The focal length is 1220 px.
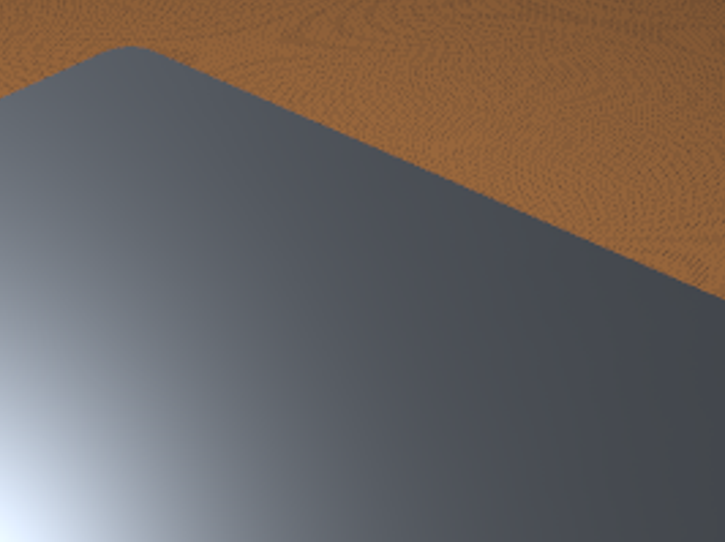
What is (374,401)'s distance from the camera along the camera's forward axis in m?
0.299

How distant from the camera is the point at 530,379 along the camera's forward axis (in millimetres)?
301

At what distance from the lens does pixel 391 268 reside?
1.121 feet

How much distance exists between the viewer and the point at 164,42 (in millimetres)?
2146

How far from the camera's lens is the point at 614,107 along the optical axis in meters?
1.895

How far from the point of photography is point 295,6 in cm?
223.3

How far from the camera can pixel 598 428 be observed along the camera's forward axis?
0.934ft

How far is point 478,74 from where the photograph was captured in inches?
78.80
